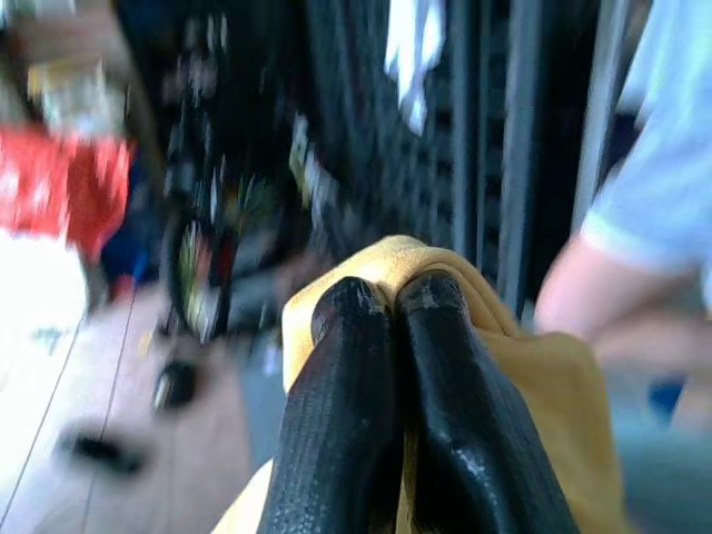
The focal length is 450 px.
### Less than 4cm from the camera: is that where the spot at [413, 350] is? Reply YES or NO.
NO.

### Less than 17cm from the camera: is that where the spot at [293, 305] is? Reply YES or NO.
YES.

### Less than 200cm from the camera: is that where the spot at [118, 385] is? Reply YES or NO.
YES.

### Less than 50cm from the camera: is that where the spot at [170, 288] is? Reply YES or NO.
NO.

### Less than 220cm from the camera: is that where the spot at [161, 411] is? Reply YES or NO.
YES.

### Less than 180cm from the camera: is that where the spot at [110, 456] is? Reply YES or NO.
YES.

